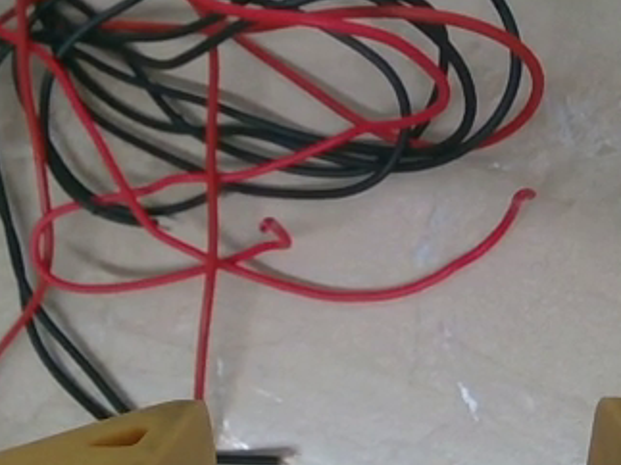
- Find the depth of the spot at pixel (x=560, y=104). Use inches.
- Maybe 8 in.
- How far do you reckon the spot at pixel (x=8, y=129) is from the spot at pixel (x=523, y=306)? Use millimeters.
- Best guess: 200 mm.
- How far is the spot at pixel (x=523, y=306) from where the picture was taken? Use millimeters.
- 218 mm or so.
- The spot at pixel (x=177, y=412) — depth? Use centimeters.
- It's 9 cm away.
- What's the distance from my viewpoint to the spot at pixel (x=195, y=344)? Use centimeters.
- Looks like 26 cm.
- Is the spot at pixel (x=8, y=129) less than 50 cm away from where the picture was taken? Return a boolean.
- true
